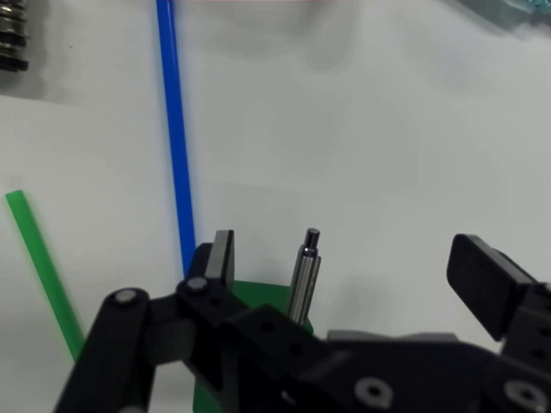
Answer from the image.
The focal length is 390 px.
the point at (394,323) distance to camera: 0.245 m
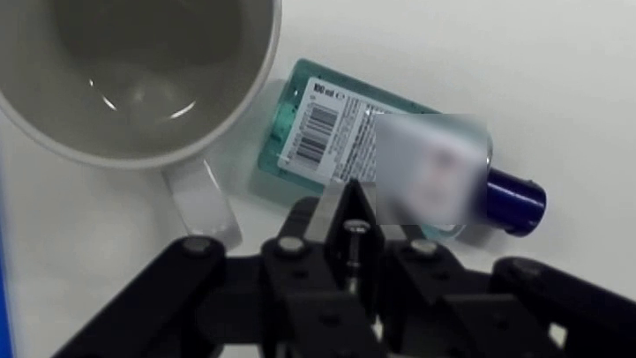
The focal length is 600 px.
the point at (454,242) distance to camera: 0.286 m
